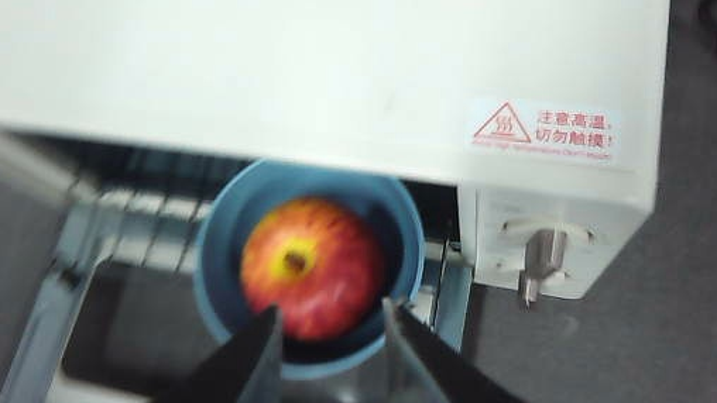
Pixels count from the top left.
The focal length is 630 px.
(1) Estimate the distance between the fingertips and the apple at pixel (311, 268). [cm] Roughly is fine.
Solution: ~17 cm
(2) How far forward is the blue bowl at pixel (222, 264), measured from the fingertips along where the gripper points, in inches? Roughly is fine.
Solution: ~7 in
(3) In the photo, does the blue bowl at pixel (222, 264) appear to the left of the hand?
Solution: yes
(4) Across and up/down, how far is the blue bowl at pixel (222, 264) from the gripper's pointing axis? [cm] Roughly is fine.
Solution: 6 cm left, 8 cm down
